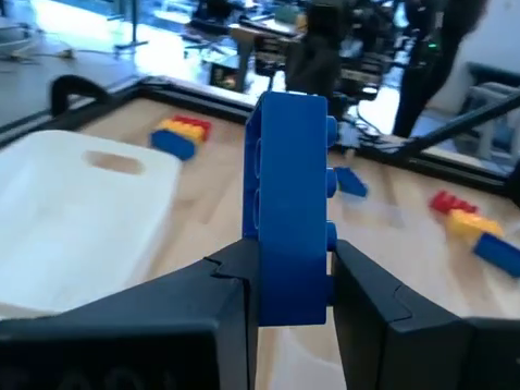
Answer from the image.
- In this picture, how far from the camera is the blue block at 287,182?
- about 10.1 cm
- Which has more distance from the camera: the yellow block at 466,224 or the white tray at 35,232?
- the yellow block
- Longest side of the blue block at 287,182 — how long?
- about 6.6 cm
